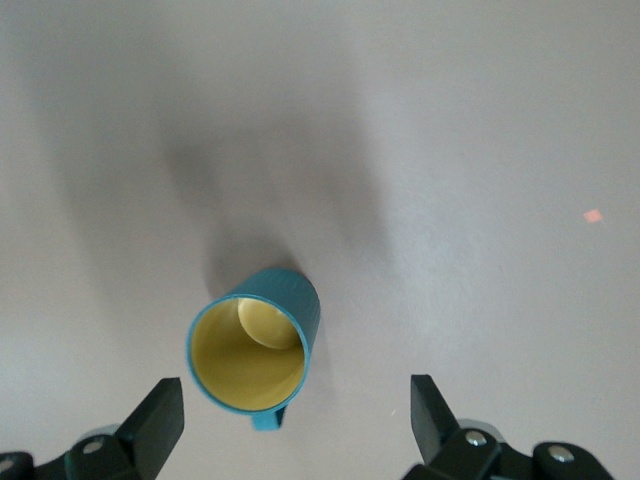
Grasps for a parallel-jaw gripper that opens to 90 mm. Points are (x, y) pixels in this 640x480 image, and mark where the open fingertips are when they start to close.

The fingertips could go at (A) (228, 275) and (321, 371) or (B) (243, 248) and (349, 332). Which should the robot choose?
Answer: A

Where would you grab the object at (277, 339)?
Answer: [[233, 279], [319, 343]]

